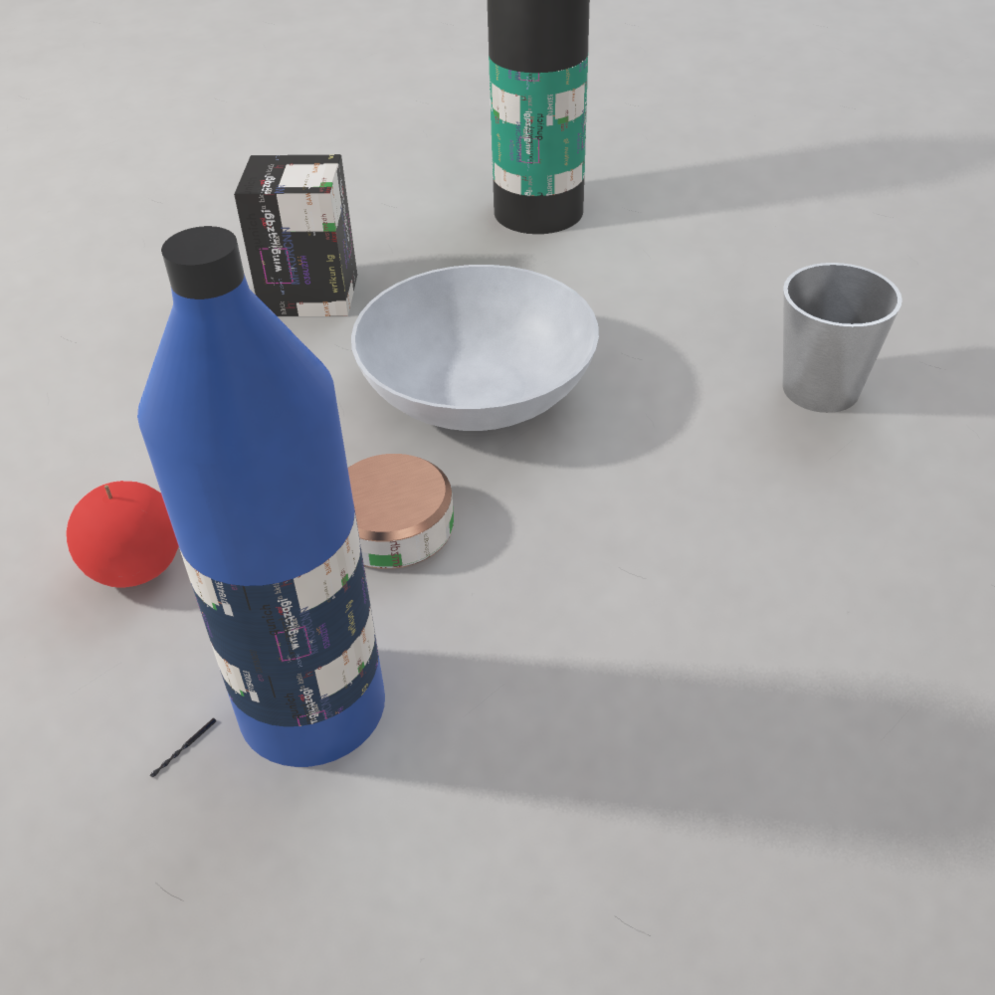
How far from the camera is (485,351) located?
2.936ft

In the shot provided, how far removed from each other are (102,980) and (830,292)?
2.197ft

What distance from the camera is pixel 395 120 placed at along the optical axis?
1224 millimetres

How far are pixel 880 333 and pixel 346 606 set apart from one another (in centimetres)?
45.0

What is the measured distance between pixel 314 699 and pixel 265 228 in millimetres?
459

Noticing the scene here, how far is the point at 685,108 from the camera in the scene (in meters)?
1.226

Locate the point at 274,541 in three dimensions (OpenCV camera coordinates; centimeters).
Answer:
(-10.2, 2.0, 49.6)

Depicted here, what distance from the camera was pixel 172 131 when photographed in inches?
48.02

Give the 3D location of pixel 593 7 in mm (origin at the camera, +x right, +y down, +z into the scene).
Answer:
(129, -657, 1458)

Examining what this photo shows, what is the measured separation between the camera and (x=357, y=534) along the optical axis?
1.820 feet

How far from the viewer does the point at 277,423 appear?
0.462 m

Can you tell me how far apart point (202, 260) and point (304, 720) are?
269 mm

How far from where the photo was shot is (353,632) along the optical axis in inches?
22.52

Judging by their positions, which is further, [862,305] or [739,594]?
[862,305]

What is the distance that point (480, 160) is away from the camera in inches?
45.25

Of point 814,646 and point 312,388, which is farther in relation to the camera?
point 814,646

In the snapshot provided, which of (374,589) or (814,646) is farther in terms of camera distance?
(374,589)

